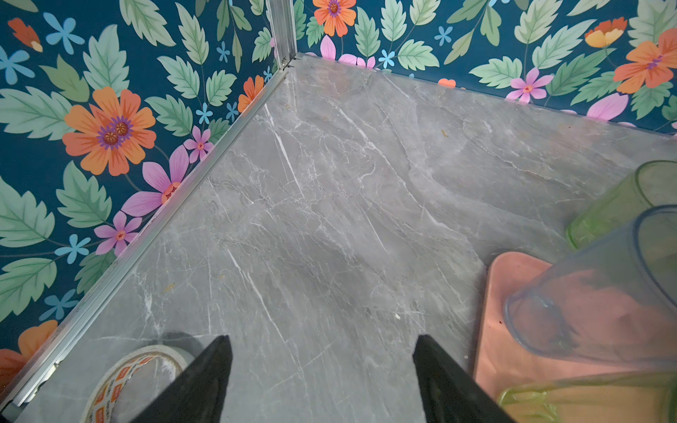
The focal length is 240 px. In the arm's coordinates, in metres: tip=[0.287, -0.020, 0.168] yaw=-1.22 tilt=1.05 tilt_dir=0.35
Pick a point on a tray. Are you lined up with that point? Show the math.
Tray: pixel (513, 278)
Spot straight below the gripper: (322, 368)
Error right in the image ≈ 0.210 m
Error up in the image ≈ 0.076 m
Image right, in the arm's axes = (cos(yaw), sin(yaw)) = (cos(-1.22), sin(-1.22)) = (0.344, -0.939)
Image up, in the arm's axes = (-sin(yaw), cos(yaw)) = (0.939, 0.344)
Move = error right × image right + error up × image up = 0.210 × (0.344, -0.939) + 0.076 × (0.939, 0.344) = (0.144, -0.171) m
New position = tip + move = (0.287, -0.020) + (0.144, -0.171) = (0.431, -0.191) m
Distance to move = √(0.144² + (-0.171)²) = 0.224 m
Lined up (within 0.02 m)? 0.224 ≥ 0.02, so no
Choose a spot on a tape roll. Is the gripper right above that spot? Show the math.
Tape roll: pixel (135, 377)
Spot straight below the gripper: (322, 368)
Error right in the image ≈ -0.179 m
Error up in the image ≈ -0.006 m
Image right, in the arm's axes = (cos(yaw), sin(yaw)) = (cos(-1.22), sin(-1.22)) = (0.344, -0.939)
Image up, in the arm's axes = (-sin(yaw), cos(yaw)) = (0.939, 0.344)
Move = error right × image right + error up × image up = -0.179 × (0.344, -0.939) + (-0.006) × (0.939, 0.344) = (-0.067, 0.166) m
New position = tip + move = (0.287, -0.020) + (-0.067, 0.166) = (0.220, 0.146) m
Distance to move = √((-0.067)² + 0.166²) = 0.179 m
Lined up (within 0.02 m)? 0.179 ≥ 0.02, so no
